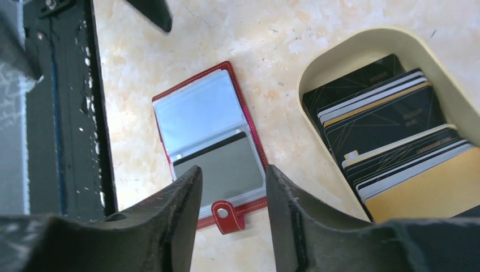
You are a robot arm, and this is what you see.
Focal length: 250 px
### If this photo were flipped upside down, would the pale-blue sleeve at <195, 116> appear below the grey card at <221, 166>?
Yes.

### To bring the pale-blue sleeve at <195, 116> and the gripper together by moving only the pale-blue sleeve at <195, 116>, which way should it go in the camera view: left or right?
Right.

